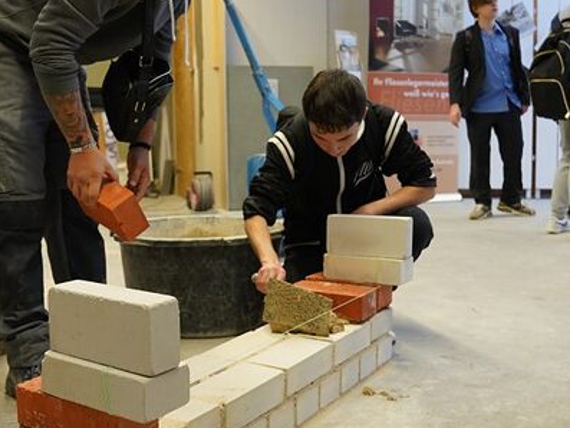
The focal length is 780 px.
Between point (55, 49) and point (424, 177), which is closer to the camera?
point (55, 49)

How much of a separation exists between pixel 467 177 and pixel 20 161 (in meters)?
5.29

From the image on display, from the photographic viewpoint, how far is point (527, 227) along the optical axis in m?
5.05

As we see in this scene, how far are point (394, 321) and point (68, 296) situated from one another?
1.71 metres

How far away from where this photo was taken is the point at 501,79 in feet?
17.5

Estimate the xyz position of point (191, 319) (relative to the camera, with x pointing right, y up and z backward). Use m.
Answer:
(-0.32, -0.36, -2.63)

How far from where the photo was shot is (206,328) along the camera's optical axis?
2.64m

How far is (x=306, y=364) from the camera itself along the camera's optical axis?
6.10 feet

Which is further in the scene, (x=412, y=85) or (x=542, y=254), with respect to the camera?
(x=412, y=85)

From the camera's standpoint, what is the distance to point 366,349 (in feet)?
7.26

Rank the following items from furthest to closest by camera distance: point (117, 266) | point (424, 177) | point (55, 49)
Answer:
point (117, 266) > point (424, 177) > point (55, 49)

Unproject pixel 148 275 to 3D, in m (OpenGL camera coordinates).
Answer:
(-0.46, -0.21, -2.62)

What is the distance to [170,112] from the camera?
22.6ft

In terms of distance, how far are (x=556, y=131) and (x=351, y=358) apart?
5.23 metres

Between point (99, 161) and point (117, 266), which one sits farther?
point (117, 266)

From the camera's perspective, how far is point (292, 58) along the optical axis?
19.7 feet

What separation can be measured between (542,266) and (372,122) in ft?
5.69

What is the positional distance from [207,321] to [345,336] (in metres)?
0.72

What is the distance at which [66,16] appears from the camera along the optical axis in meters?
1.69

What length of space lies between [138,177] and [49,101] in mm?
464

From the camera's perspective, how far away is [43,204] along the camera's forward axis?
2.01 meters

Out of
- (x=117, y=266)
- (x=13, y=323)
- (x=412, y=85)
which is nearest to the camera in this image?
(x=13, y=323)

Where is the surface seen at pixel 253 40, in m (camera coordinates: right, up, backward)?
(-0.24, 1.31, -5.88)
